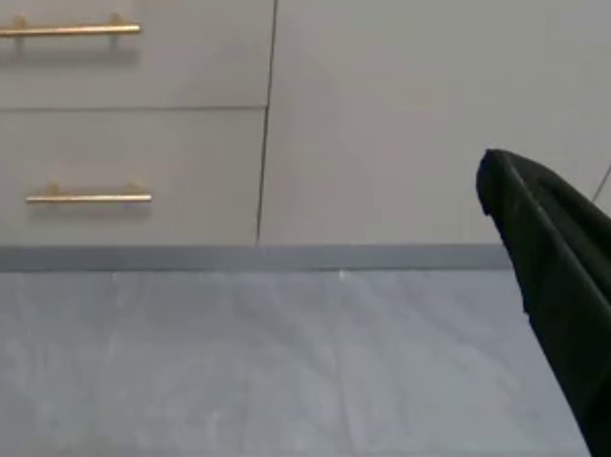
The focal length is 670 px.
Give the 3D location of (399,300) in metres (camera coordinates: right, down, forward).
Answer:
(0.125, 0.100, 0.985)

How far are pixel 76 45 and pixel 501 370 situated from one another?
681mm

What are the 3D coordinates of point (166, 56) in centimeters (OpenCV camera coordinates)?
(-15.4, -19.1, 71.2)

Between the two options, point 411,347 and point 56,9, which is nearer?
point 56,9

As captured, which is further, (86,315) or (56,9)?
(86,315)

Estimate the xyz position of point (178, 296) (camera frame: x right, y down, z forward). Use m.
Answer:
(-0.182, 0.097, 0.941)

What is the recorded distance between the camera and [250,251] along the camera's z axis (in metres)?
0.978

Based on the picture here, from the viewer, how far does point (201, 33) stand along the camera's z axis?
0.697 m

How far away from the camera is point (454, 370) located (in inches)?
36.84

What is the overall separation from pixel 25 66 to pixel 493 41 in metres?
0.523

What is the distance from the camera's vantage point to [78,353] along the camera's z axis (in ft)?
2.851

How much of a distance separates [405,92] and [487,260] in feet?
1.114

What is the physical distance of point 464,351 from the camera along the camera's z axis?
0.954 meters

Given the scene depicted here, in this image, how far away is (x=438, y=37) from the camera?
76.0 centimetres

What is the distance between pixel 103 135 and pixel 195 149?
0.116 m

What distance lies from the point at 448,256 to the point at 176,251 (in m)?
0.396

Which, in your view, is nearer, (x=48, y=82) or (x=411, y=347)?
(x=48, y=82)

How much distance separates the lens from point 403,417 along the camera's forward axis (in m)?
0.889

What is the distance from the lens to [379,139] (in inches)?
33.87

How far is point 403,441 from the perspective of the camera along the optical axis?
869 millimetres

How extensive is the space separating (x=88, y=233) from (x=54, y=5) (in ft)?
1.212
